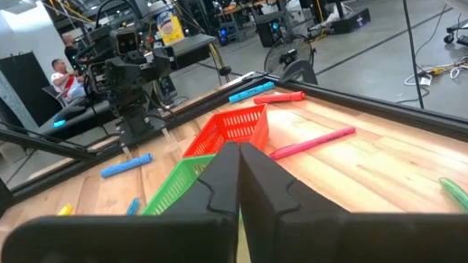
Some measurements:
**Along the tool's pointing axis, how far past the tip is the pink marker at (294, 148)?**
307mm

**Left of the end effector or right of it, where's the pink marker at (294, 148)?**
Right

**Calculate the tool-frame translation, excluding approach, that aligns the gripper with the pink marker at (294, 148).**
Right: 120mm; down: 168mm

